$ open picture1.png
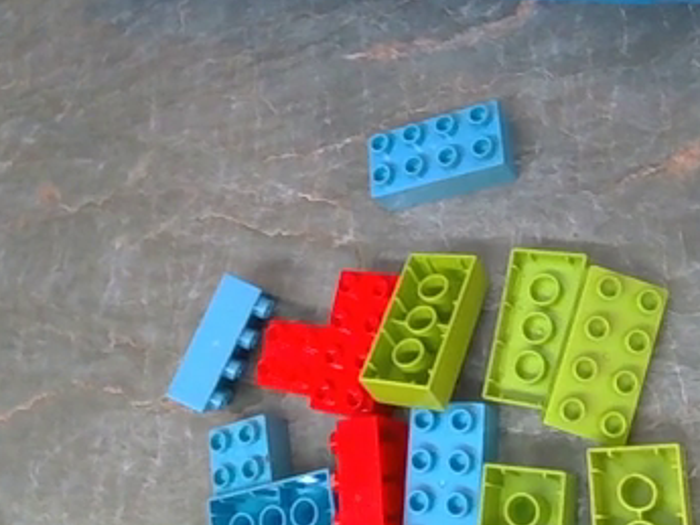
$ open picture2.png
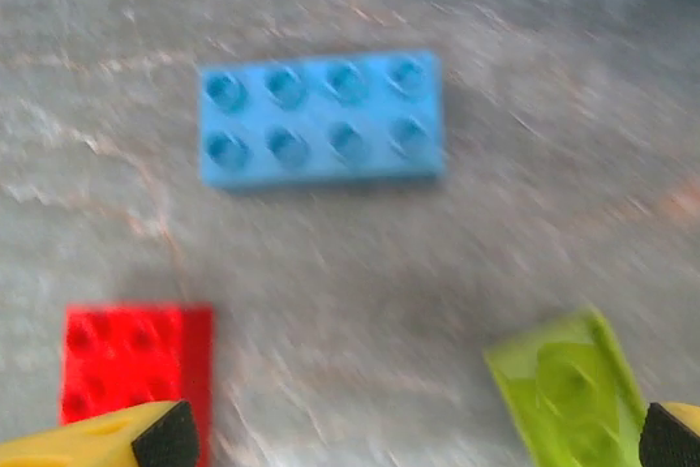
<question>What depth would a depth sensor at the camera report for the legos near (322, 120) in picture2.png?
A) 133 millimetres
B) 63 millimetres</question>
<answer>A)</answer>
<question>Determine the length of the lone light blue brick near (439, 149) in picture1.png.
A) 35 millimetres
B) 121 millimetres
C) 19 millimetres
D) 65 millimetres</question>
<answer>D)</answer>
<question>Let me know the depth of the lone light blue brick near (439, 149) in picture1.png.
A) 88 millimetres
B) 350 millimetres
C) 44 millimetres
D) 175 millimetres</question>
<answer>B)</answer>
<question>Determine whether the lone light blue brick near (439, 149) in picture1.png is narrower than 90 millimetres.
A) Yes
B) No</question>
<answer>A)</answer>
